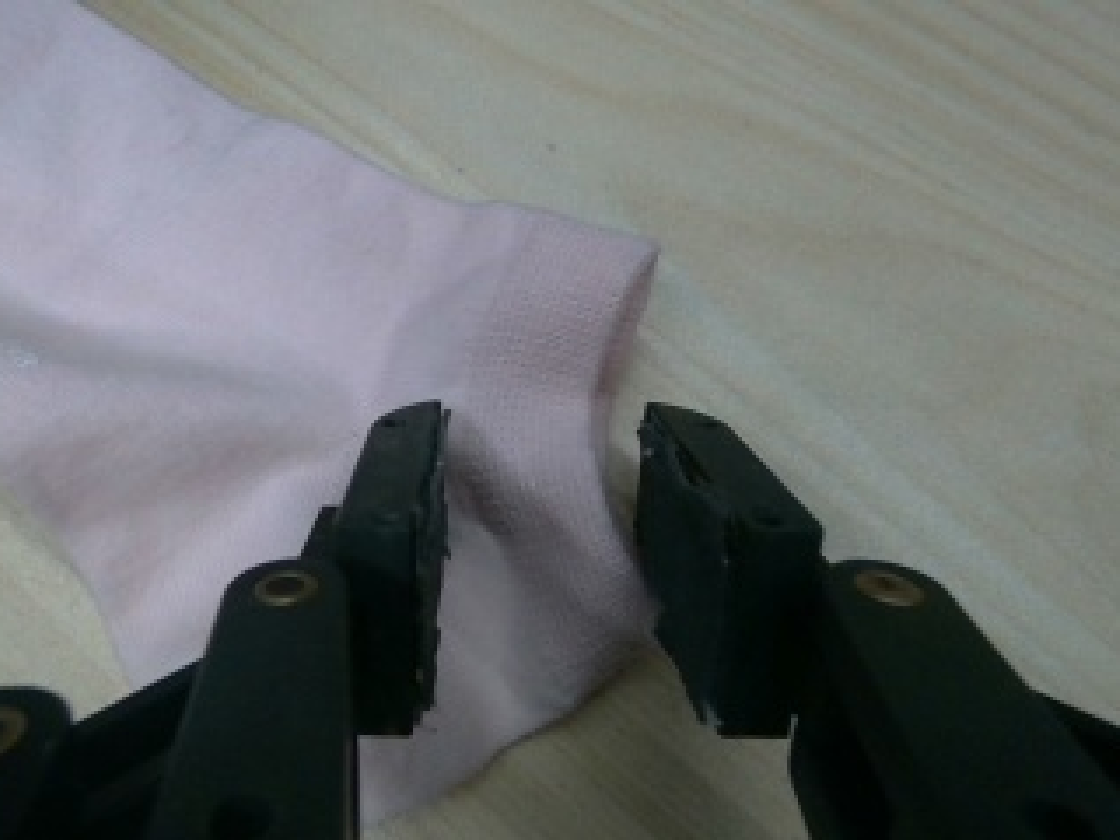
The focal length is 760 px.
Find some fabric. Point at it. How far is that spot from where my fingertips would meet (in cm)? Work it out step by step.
Where the fingertips would meet: pixel (538, 463), depth ≈ 11.2 cm
Fabric: pixel (152, 288), depth ≈ 12.4 cm
Ahead = object depth - fingertip depth = 12.4 - 11.2 = 1.2 cm
Right of the fingertips ≈ -6.2 cm
Down from the fingertips ≈ -2.8 cm
Straight-line distance = √(ahead² + right² + down²) = √(1.2² + (-6.2)² + (-2.8)²) = 6.9 cm
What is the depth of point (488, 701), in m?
0.107
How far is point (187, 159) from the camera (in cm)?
12.9
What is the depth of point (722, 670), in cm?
7.2
